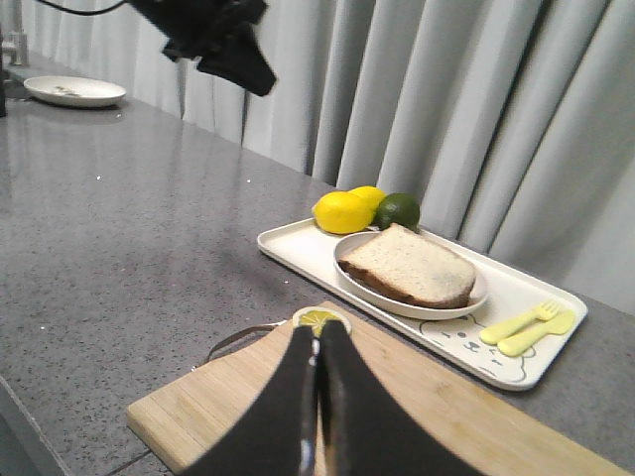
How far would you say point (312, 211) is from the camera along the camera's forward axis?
0.807m

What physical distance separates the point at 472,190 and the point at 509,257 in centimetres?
11.9

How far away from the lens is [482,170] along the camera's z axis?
0.778 meters

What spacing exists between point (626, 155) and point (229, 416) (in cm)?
63.1

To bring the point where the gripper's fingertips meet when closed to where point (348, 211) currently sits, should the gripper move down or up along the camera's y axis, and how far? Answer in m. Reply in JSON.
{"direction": "up", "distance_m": 0.054}

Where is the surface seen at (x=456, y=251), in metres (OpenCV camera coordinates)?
(0.214, 0.037, 0.737)

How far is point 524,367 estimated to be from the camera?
1.642 feet

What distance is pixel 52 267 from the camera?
0.531 metres

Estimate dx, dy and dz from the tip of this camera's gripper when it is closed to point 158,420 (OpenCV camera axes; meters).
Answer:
(-0.112, 0.104, 0.227)

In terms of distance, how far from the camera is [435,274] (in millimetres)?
557

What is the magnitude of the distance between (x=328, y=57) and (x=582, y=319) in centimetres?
64.0

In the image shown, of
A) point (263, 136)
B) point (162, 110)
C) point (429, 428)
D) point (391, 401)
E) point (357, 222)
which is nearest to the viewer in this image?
point (391, 401)

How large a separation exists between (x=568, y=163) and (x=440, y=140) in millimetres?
204

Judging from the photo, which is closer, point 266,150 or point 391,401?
point 391,401

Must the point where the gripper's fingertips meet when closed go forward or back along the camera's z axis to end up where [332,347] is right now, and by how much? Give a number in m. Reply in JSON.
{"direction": "back", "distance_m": 0.019}

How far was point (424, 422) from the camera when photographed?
0.386 metres

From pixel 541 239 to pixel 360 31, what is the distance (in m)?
0.476

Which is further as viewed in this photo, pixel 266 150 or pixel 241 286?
pixel 266 150

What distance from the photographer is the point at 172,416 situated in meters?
0.350

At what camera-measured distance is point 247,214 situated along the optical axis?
75.2 centimetres

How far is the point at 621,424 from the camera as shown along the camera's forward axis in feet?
1.485

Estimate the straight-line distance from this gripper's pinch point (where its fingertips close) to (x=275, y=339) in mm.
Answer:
344

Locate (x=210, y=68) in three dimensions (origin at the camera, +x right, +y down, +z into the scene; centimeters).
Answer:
(-9.6, -14.6, 45.5)

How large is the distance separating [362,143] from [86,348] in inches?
24.76

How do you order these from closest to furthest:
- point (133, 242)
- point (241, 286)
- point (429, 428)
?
point (429, 428) → point (241, 286) → point (133, 242)

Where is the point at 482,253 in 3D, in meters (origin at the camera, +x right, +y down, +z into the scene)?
(0.264, 0.042, 0.770)
